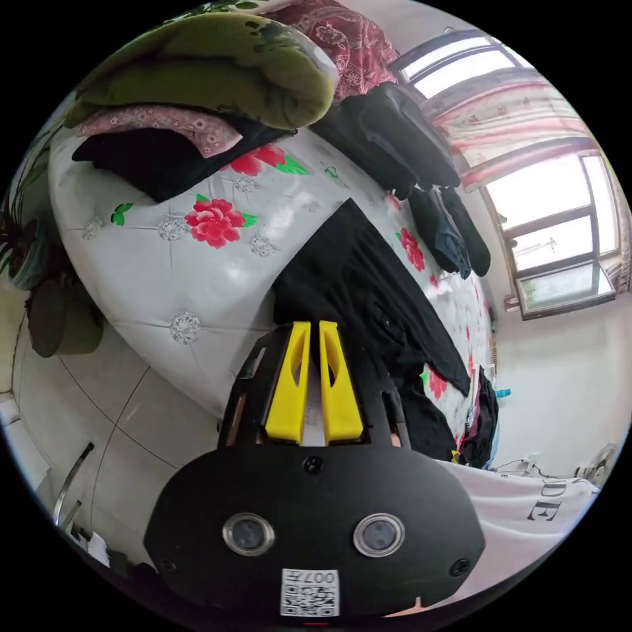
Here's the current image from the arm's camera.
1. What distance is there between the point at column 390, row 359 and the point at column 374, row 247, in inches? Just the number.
8.4
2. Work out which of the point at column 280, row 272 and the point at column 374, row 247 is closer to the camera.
point at column 280, row 272
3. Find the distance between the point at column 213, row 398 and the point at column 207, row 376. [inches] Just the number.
0.9
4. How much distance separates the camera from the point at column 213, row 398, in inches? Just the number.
6.4
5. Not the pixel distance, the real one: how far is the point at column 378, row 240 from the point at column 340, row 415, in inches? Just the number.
14.6
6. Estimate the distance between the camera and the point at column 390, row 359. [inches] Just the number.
12.1
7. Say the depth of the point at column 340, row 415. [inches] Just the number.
2.6
